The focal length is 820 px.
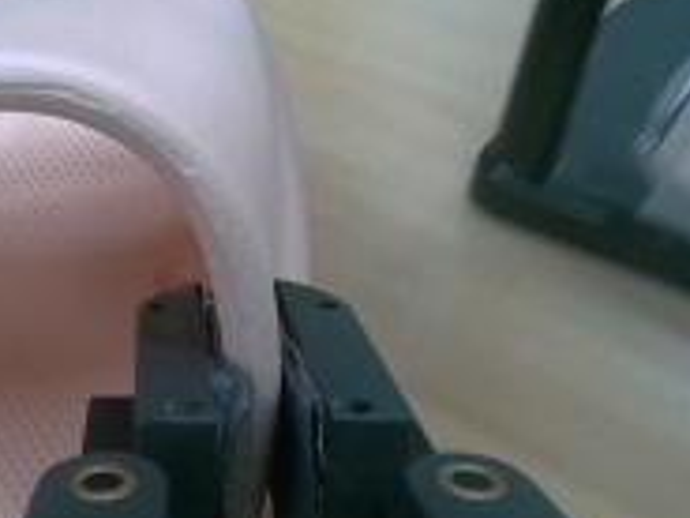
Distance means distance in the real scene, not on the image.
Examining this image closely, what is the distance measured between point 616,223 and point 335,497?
16.8 centimetres

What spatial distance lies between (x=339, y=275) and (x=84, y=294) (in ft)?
0.276

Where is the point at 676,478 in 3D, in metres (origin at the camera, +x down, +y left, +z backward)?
(0.046, -0.066, -0.183)

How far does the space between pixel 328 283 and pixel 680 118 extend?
126 millimetres

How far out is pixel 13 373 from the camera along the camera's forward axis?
13.7cm

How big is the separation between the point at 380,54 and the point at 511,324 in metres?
0.135

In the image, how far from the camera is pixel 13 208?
146mm

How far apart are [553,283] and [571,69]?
0.053m

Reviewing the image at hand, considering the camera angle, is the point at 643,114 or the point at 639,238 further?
the point at 643,114

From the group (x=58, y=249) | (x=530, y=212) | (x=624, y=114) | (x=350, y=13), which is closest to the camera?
(x=58, y=249)

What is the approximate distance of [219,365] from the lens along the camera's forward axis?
0.289 feet

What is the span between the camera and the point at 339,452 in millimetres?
76

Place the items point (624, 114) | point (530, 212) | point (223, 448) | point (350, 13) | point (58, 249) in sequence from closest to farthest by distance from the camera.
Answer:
point (223, 448), point (58, 249), point (530, 212), point (624, 114), point (350, 13)

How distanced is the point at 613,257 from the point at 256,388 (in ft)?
0.528

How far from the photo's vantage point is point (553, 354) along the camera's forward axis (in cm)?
20.5

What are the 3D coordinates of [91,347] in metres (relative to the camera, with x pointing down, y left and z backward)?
(0.016, 0.047, -0.146)

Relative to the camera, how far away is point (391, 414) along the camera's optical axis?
7.7 centimetres

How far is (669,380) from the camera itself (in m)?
0.203

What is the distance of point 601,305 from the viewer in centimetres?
22.0

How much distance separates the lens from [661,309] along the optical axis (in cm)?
22.0

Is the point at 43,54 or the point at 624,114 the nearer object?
the point at 43,54

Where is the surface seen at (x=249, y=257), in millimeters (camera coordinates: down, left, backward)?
(0, 10, -87)
